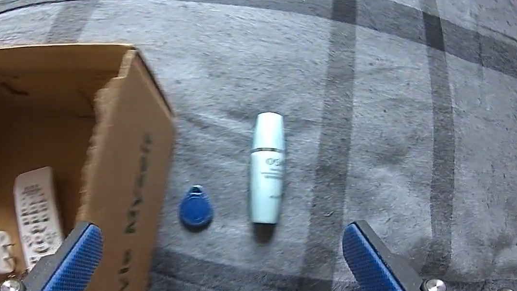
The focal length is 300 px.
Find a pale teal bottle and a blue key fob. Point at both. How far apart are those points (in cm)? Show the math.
Pale teal bottle: pixel (267, 172), depth: about 22.0 cm
Blue key fob: pixel (197, 213), depth: about 23.0 cm
Difference in the image plane: about 6.3 cm
Depth difference = 23.0 - 22.0 = 1.0 cm
Total distance = sqrt(difference in the image plane^2 + depth difference^2) = sqrt(6.3^2 + 1.0^2) = 6.4 cm
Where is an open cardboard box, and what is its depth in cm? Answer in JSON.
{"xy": [118, 189], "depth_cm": 15.3}
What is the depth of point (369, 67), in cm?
25.8
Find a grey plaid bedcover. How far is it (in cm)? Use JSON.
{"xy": [326, 20], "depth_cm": 27.5}
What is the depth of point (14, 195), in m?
0.243
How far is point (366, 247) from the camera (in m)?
0.090
